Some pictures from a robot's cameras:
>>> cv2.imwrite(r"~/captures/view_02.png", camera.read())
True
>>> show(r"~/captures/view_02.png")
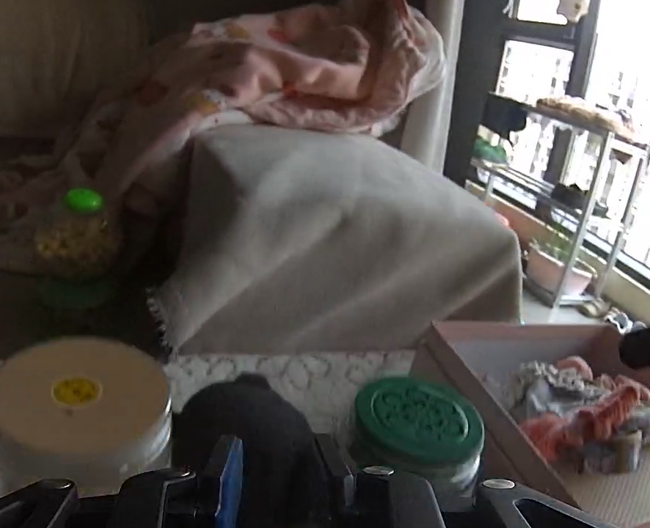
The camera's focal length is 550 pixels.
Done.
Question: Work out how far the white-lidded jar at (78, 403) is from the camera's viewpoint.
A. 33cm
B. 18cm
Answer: B

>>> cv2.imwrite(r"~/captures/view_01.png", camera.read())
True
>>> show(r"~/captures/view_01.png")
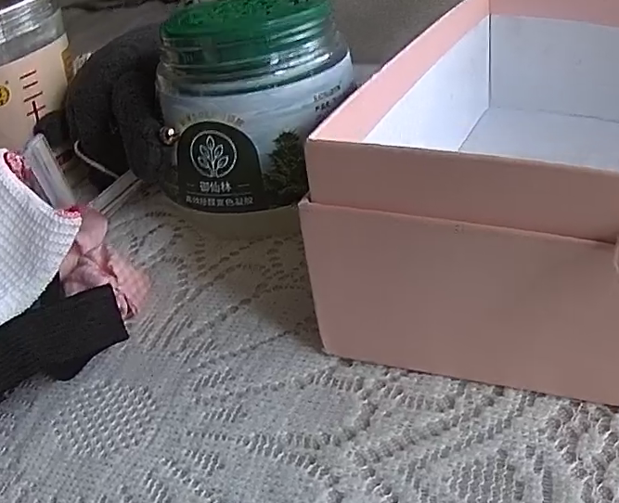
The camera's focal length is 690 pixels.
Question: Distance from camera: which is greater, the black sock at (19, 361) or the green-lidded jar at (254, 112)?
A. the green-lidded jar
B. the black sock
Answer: A

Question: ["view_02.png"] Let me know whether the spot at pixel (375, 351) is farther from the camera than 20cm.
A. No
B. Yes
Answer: B

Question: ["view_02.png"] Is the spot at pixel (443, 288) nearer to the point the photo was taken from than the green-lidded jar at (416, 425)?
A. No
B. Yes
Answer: A

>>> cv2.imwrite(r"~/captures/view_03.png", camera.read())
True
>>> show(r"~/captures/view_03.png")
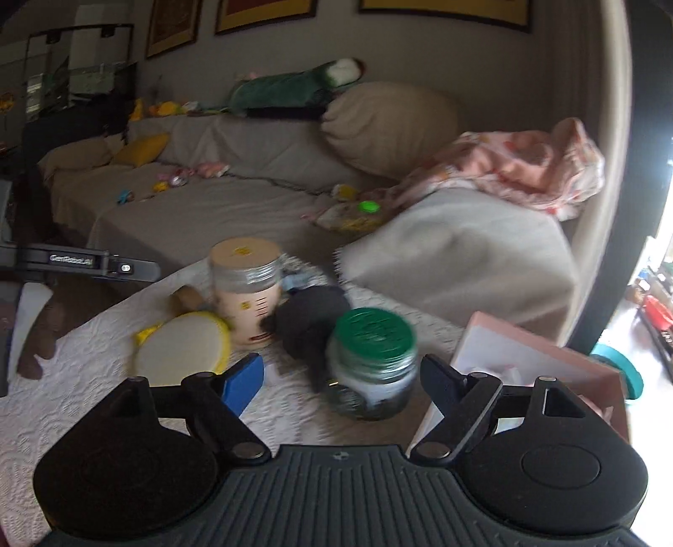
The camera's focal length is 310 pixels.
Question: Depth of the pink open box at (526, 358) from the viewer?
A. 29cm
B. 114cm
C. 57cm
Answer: A

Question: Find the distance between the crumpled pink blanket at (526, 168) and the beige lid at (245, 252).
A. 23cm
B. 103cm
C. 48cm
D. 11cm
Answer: C

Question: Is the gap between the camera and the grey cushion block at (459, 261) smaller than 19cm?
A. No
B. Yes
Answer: A

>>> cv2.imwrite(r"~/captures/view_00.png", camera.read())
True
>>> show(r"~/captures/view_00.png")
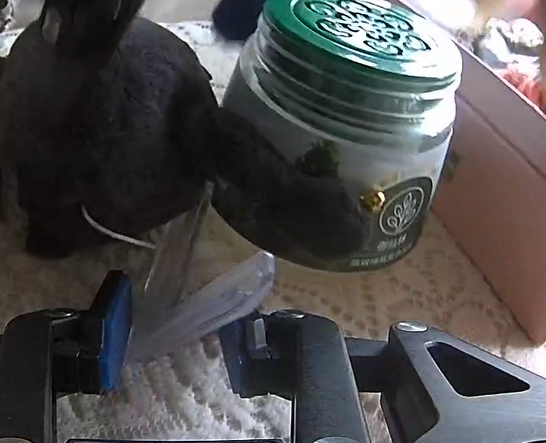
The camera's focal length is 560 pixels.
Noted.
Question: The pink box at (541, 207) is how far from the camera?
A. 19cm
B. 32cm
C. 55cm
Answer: A

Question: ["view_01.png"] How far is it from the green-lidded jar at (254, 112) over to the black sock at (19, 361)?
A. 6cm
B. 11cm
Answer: B

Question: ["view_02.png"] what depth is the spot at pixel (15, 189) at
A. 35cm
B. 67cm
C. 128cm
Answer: B

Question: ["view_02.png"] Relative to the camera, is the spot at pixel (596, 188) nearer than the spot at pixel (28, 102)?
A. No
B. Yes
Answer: A

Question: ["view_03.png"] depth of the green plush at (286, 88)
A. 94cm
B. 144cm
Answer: A

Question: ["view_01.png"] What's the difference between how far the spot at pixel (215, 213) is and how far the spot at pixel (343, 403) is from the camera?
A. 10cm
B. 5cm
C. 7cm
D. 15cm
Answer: C

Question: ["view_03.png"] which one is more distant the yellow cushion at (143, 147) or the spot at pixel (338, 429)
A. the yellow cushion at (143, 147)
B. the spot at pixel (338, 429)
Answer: A

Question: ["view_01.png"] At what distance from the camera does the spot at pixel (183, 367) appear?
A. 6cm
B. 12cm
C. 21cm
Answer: C

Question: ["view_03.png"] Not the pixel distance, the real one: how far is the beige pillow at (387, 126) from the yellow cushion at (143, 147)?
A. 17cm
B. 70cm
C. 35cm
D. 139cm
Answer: D

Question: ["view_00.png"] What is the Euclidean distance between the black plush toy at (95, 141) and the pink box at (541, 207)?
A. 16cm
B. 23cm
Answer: A

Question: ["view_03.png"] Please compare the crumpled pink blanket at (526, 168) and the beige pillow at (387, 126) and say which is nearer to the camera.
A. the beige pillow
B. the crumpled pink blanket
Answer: B

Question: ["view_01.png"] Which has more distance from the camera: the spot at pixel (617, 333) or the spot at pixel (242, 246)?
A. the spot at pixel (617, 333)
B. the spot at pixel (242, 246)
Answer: B

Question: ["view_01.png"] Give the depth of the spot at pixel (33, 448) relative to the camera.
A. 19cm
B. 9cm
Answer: A

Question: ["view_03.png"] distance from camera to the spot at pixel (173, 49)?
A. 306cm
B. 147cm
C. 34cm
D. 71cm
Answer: B

